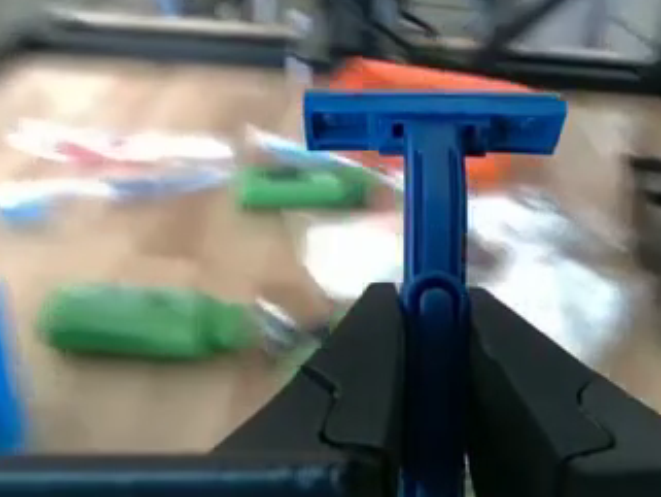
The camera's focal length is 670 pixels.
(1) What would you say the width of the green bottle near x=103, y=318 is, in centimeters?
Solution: 3.5
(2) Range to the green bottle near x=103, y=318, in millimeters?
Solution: 329
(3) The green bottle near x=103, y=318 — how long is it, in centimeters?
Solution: 10.7
